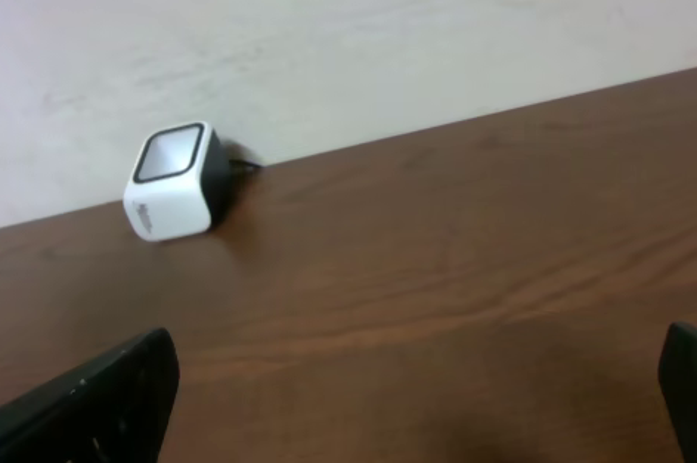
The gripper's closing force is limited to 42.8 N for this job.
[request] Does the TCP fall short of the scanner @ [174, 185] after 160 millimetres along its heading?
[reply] yep
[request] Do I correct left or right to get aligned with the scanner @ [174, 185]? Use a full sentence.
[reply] Compared with the jaws, the scanner @ [174, 185] is off to the left.
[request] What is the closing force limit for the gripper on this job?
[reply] The closing force is limited to 42.8 N.
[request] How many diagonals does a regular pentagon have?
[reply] A regular pentagon has five diagonals.
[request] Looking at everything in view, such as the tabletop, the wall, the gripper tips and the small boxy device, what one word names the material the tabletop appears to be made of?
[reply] Wood
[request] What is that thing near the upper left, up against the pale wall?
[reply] It is a small white and black boxy device with a square window on top, and it looks like a desktop scanner.
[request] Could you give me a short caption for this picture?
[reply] Small boxy device on a brown surface
